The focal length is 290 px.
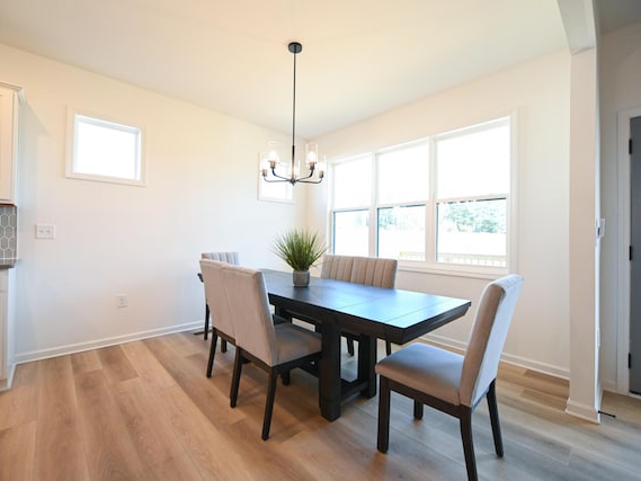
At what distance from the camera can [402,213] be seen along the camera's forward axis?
12.4 feet

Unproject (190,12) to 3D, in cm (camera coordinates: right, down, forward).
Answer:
(-97, -169, 209)

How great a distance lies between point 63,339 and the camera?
270 cm

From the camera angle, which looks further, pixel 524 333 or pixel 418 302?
pixel 524 333

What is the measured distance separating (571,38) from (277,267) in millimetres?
3886

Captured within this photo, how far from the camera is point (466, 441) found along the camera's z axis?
1356mm

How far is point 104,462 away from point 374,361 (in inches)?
68.9

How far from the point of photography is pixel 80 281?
110 inches

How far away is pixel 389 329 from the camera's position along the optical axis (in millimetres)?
1418

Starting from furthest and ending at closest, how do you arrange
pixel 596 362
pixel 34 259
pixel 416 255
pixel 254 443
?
pixel 416 255 > pixel 34 259 > pixel 596 362 > pixel 254 443

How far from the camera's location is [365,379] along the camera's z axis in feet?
7.19

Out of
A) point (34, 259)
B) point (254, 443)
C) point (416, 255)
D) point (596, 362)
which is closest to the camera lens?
point (254, 443)

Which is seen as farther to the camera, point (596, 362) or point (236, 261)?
point (236, 261)

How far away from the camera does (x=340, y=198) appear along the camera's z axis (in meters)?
4.58

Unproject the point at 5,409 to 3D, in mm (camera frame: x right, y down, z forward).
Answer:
(-2107, 1127, 1827)

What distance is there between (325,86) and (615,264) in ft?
10.0

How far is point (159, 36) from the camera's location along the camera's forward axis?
235 centimetres

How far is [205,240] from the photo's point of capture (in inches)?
145

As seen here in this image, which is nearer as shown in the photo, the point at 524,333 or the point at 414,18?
the point at 414,18

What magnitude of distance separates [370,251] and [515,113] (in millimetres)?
2190

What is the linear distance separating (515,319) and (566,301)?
42 centimetres

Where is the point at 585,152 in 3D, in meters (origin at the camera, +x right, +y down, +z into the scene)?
(1.75, -0.58, 2.00)

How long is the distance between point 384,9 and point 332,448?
2.92 m
